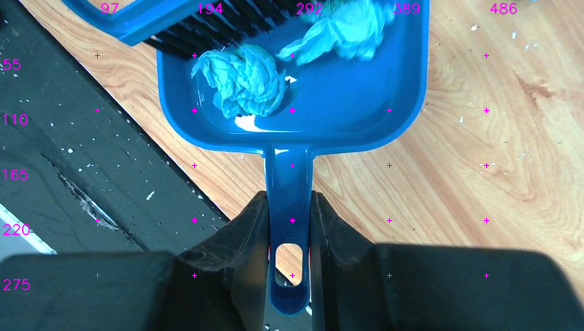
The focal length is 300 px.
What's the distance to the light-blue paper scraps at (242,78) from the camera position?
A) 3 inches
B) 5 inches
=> B) 5 inches
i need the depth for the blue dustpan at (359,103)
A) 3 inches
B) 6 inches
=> B) 6 inches
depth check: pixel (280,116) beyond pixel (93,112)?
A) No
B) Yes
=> A) No
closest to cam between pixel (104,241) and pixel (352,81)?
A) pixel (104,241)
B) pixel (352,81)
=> B) pixel (352,81)
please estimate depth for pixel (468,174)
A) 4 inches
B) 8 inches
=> B) 8 inches
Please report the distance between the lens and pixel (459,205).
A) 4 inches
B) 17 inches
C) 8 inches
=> C) 8 inches
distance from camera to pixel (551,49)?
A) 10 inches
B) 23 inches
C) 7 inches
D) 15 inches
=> C) 7 inches
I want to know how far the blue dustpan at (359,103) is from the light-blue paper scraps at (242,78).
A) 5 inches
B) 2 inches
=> B) 2 inches
